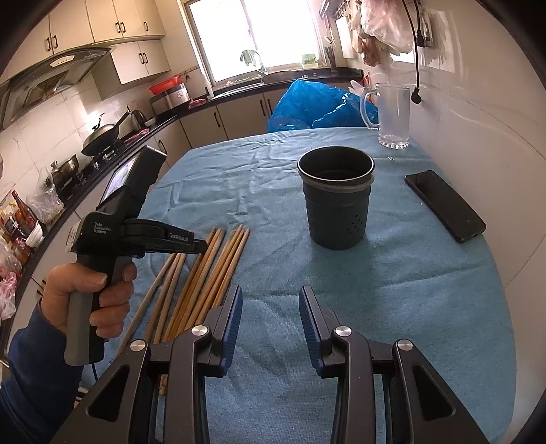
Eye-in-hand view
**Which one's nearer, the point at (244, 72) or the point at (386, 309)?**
The point at (386, 309)

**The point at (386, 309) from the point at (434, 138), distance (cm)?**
Approximately 59.7 cm

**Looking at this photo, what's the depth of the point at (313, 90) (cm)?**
Approximately 66.0 cm

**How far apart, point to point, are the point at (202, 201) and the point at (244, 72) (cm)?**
Approximately 196.4 cm

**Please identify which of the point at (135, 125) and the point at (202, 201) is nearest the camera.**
The point at (202, 201)

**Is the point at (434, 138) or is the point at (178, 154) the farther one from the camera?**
The point at (178, 154)

